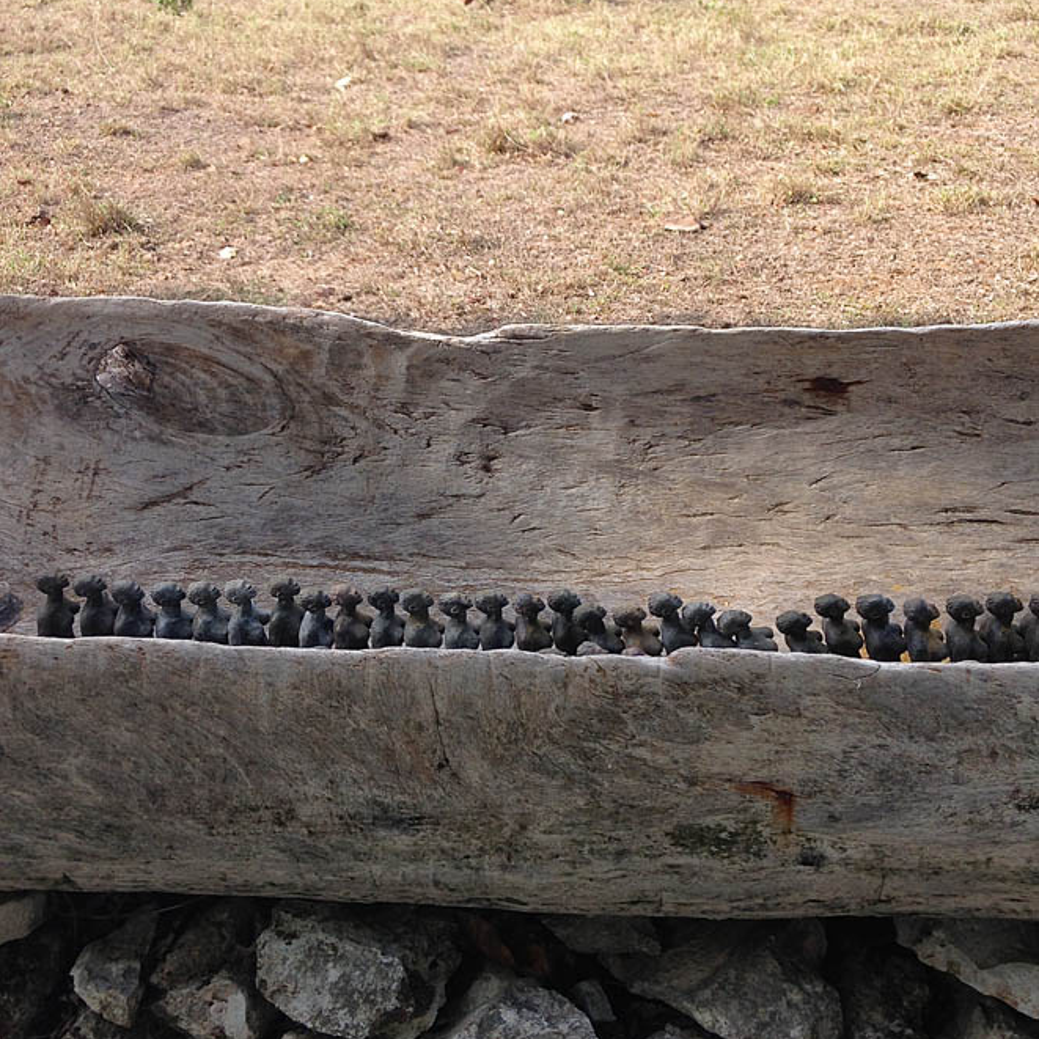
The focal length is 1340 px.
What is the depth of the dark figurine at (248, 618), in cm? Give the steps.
Edges: (243, 580), (248, 647)
Real span ≈ 16.2 cm
Span in the image = √((248 - 243)² + (647 - 580)²) = 67 px
Depth = focal length × real span / span in the image = 1340 × 16.2 / 67 = 324.0 cm
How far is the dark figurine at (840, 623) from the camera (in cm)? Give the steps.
Edges: (829, 594), (850, 658)
Real span ≈ 15.8 cm
Span in the image = √((850 - 829)² + (658 - 594)²) = 67 px
Depth = focal length × real span / span in the image = 1340 × 15.8 / 67 = 316.0 cm
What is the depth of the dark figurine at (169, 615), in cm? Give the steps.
Edges: (171, 583), (171, 639)
Real span ≈ 13.6 cm
Span in the image = 639 - 583 = 56 px
Depth = focal length × real span / span in the image = 1340 × 13.6 / 56 = 325.4 cm
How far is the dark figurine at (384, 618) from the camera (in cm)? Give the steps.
Edges: (386, 587), (387, 648)
Real span ≈ 14.7 cm
Span in the image = √((387 - 386)² + (648 - 587)²) = 61 px
Depth = focal length × real span / span in the image = 1340 × 14.7 / 61 = 322.9 cm
